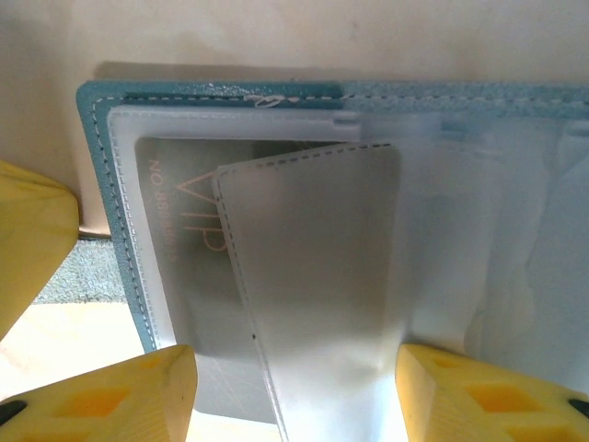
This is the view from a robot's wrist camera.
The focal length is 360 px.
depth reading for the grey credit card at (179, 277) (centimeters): 9.6
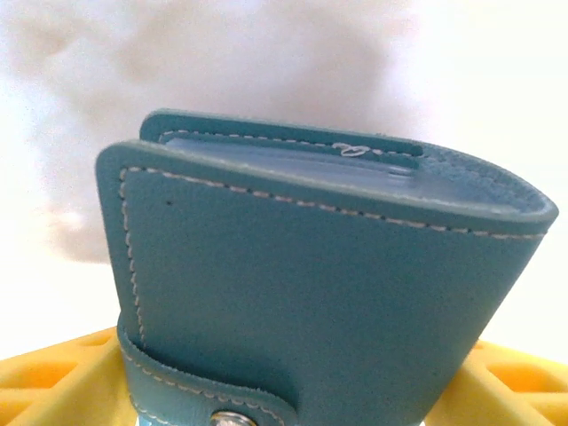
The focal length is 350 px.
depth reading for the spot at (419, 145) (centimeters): 7.0
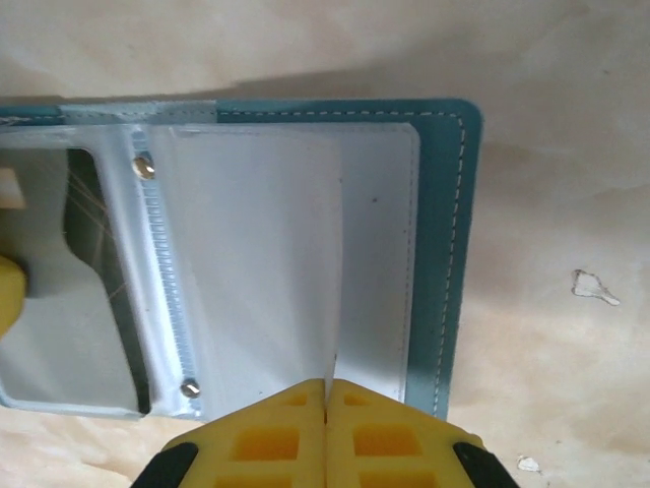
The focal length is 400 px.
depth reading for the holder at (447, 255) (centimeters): 10.7
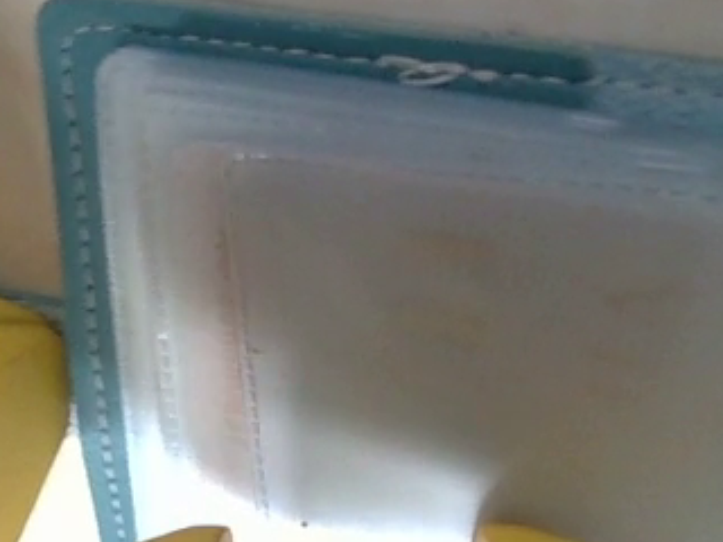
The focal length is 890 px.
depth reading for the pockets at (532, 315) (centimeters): 8.9
